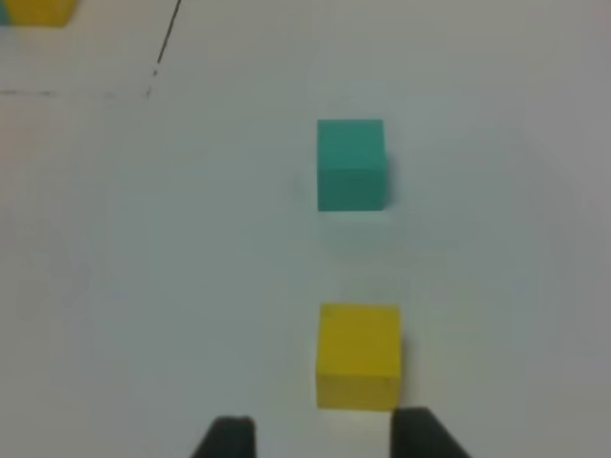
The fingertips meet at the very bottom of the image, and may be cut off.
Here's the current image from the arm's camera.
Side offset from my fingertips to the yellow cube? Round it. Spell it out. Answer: Right by three centimetres
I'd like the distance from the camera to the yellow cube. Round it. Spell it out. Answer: Thirty-four centimetres
